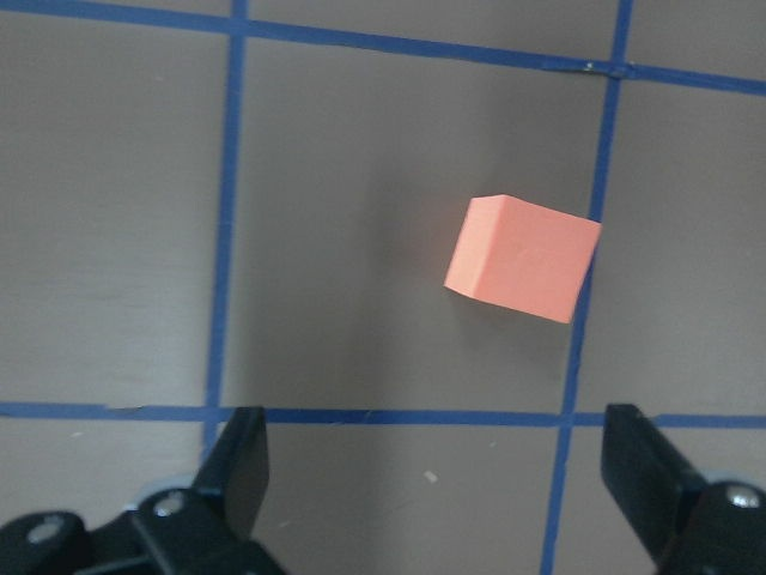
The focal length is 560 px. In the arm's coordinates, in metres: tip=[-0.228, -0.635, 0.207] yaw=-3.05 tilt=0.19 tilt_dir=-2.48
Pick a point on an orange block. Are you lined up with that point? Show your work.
Orange block: at (522, 256)
Where the gripper would land: (366, 312)
Offset right in the image ≈ 0.083 m
Offset up in the image ≈ 0.039 m
Image right, in the arm's axes = (cos(yaw), sin(yaw)) = (cos(-3.05), sin(-3.05)) = (-0.996, -0.091)
Image up, in the arm's axes = (-sin(yaw), cos(yaw)) = (0.091, -0.996)
Move = offset right * image right + offset up * image up = 0.083 * (-0.996, -0.091) + 0.039 * (0.091, -0.996) = (-0.079, -0.046) m
Goal = tip + move = (-0.228, -0.635) + (-0.079, -0.046) = (-0.307, -0.681) m
Distance to move = sqrt((-0.079)^2 + (-0.046)^2) = 0.091 m
Lined up (within 0.02 m)? 0.091 >= 0.02, so no
